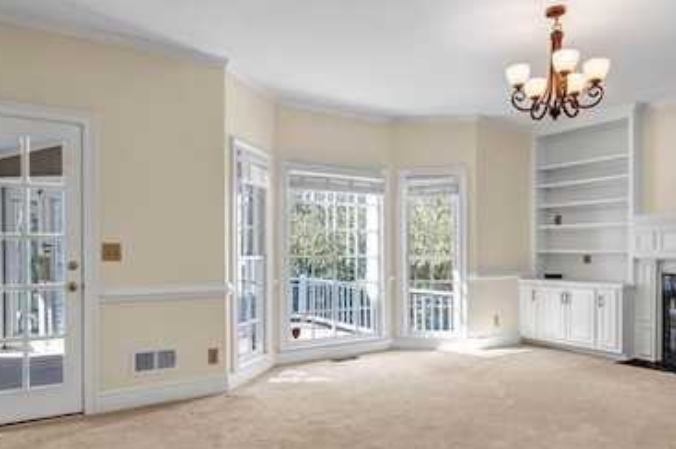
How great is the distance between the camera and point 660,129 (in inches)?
227

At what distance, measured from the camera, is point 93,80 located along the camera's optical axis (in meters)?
3.98

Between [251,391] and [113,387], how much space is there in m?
1.06

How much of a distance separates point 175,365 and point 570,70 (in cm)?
337

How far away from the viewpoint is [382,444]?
3214 mm

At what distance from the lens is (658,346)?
5553 mm

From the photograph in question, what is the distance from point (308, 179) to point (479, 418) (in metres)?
2.99

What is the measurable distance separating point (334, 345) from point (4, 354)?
10.3ft

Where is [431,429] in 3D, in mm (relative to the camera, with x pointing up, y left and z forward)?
(-1294, -591, 3482)

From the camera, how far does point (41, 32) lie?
380 centimetres

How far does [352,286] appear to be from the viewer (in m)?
6.17

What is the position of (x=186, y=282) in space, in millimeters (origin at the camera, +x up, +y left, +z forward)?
(-448, 1139, 4275)

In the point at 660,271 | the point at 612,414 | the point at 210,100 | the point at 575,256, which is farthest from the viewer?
the point at 575,256

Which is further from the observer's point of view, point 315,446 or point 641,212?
point 641,212

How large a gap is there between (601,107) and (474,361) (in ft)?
9.88

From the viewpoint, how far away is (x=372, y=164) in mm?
6333

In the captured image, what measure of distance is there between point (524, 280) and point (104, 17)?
200 inches

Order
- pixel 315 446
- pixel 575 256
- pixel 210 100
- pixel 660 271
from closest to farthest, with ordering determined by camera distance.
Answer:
pixel 315 446, pixel 210 100, pixel 660 271, pixel 575 256

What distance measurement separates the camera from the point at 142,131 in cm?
414

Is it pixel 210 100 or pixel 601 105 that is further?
pixel 601 105

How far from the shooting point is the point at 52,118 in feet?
12.4

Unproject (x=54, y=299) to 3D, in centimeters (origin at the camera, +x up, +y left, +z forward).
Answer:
(-50, 188, 376)

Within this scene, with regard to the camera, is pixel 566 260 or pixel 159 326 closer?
pixel 159 326
